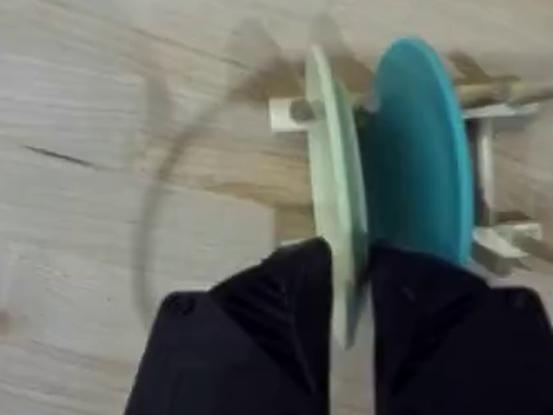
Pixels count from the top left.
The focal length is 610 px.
Query: What's the depth to the spot at <358, 370>?
Result: approx. 11.9 inches
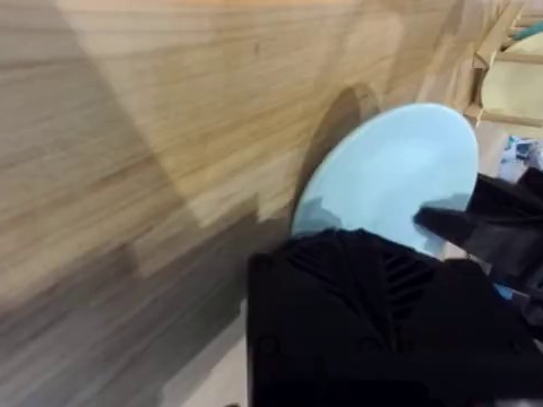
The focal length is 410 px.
Query: What's the depth to the spot at <134, 240>?
Result: approx. 4.4 inches
